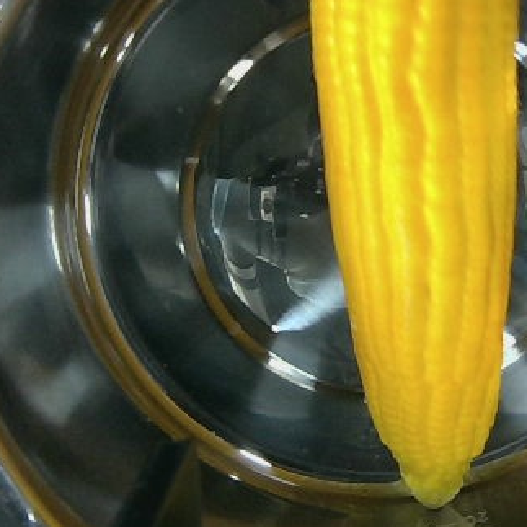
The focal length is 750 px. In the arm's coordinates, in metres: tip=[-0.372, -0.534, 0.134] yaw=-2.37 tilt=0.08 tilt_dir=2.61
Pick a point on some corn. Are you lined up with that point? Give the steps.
Corn: at (413, 0)
Where the gripper would land: (405, 375)
Gap right in the image ≈ 0.001 m
Gap up in the image ≈ 0.095 m
Image right, in the arm's axes = (cos(yaw), sin(yaw)) = (cos(-2.37), sin(-2.37)) = (-0.717, -0.697)
Image up, in the arm's axes = (-sin(yaw), cos(yaw)) = (0.697, -0.717)
Move = gap right × image right + gap up × image up = 0.001 × (-0.717, -0.697) + 0.095 × (0.697, -0.717) = (0.065, -0.069) m
Goal = tip + move = (-0.372, -0.534) + (0.065, -0.069) = (-0.307, -0.603) m
Distance to move = √(0.065² + (-0.069)²) = 0.095 m
Lined up (within 0.02 m)? 0.095 ≥ 0.02, so no
